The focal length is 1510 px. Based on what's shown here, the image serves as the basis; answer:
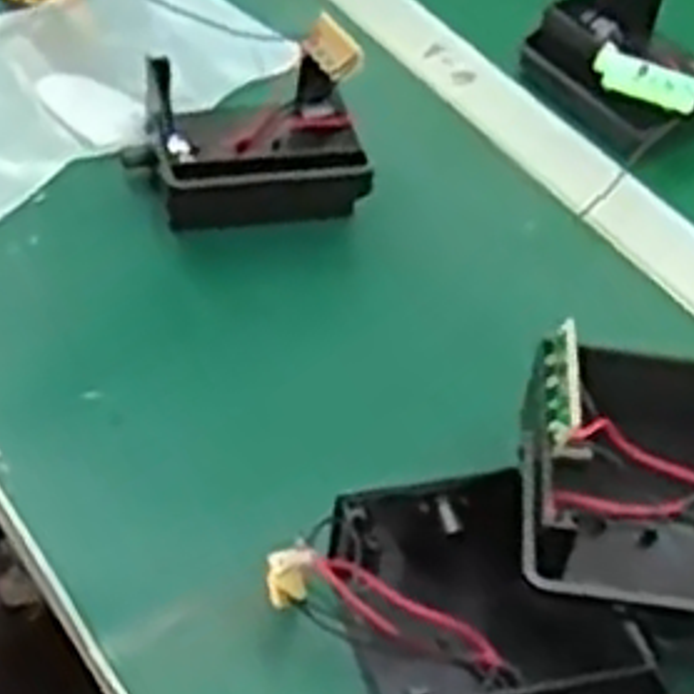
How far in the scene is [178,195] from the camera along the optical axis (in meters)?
0.649

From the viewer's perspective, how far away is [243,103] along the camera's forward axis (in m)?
0.739

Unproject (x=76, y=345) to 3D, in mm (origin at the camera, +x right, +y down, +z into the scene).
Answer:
(-112, 0, 619)

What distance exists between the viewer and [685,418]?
54.8 centimetres

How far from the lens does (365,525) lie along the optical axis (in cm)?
54.1

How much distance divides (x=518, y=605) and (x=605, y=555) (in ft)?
0.122

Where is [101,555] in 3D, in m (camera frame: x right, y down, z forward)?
(-0.091, 0.077, 0.557)

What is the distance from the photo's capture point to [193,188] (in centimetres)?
65.0

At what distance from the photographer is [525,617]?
0.551m

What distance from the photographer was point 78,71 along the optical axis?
745mm

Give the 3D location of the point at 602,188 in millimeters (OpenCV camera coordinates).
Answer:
(115, -73, 703)

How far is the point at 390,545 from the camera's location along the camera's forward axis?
1.813 ft

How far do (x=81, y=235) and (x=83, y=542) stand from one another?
162 millimetres

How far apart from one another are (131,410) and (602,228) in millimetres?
237

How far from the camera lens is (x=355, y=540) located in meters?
0.540

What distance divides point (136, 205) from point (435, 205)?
13.6 centimetres

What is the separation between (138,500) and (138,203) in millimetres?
163

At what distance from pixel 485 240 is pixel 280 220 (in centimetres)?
9.5
